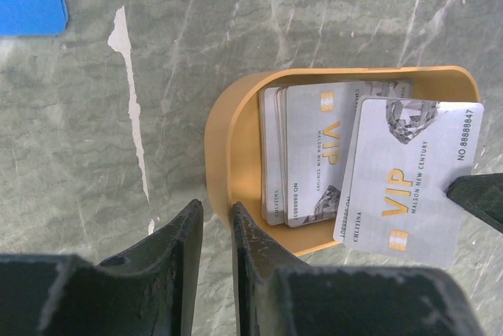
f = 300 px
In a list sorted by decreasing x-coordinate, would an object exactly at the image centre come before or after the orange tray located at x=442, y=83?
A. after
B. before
A
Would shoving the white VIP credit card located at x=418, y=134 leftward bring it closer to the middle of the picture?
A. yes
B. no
A
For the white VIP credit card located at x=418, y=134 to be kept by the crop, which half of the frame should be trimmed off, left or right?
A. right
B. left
B
